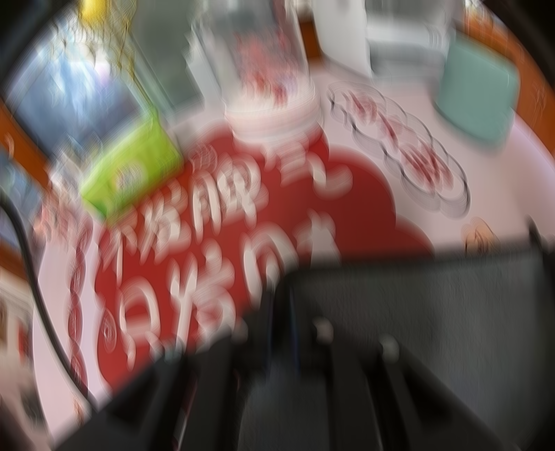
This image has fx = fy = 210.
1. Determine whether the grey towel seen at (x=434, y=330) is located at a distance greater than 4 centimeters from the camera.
Yes.
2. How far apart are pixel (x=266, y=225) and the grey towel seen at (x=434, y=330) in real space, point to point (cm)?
About 14.1 centimeters.
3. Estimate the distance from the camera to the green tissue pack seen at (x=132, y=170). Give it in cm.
About 19.6 centimeters.
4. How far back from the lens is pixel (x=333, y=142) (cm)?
About 19.7 centimeters.
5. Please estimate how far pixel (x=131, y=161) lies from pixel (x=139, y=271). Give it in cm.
About 12.2 centimeters.
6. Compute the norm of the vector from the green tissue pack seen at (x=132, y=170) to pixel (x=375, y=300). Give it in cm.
About 26.3 centimeters.
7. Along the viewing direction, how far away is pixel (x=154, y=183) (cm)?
About 22.6 centimeters.
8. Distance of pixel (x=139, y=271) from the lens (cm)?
About 17.6 centimeters.
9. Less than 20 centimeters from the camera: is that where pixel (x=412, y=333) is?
Yes.
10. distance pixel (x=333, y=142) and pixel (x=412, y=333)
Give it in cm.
About 18.2 centimeters.
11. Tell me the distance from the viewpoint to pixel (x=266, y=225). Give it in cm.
About 16.7 centimeters.
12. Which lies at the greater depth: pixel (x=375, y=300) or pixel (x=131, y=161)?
Pixel (x=131, y=161).
